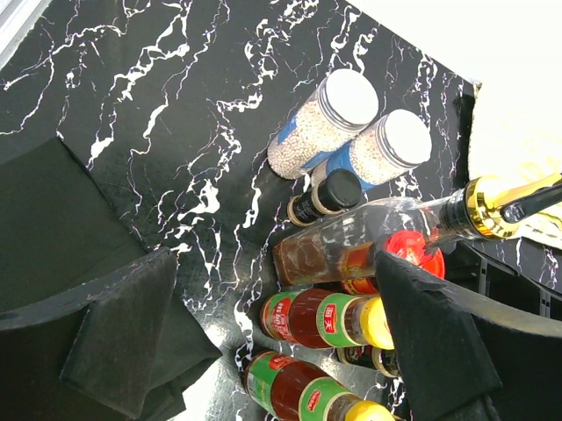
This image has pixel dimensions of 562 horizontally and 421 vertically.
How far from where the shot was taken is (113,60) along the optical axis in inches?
15.07

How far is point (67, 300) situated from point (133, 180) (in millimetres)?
302

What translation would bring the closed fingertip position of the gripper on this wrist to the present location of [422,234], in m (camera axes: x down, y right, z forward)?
(-0.006, 0.090, 0.064)

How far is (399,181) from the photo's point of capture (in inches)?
20.02

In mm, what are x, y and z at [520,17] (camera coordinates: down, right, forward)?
(-296, 360, 513)

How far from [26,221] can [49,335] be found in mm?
287

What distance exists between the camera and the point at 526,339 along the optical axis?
0.199 feet

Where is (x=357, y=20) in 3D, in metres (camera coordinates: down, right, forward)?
(-0.318, 0.124, 0.558)

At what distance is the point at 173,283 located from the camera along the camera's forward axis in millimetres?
144

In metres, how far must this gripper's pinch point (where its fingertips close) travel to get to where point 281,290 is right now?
0.258

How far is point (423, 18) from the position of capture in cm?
55.5

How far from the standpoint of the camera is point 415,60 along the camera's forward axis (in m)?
0.592

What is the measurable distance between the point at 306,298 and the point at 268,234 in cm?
12.6

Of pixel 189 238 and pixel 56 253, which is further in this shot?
pixel 189 238

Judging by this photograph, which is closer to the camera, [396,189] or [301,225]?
[301,225]

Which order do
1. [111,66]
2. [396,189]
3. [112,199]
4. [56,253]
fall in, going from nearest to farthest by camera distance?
[56,253] < [112,199] < [111,66] < [396,189]

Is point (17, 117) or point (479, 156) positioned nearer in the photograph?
point (17, 117)

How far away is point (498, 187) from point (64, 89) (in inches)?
15.86

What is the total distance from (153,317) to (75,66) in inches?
14.23

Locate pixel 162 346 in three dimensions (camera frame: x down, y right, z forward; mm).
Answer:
(118, -107, 303)

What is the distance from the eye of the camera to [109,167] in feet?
1.165

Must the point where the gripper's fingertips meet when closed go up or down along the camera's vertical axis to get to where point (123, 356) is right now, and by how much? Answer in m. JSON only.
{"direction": "down", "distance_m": 0.021}

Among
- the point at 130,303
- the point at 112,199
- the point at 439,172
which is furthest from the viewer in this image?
the point at 439,172

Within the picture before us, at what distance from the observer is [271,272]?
15.66 inches

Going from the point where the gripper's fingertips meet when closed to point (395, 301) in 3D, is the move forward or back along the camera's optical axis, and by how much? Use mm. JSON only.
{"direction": "back", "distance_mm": 23}

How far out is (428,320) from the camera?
0.325 ft

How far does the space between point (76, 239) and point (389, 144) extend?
294mm
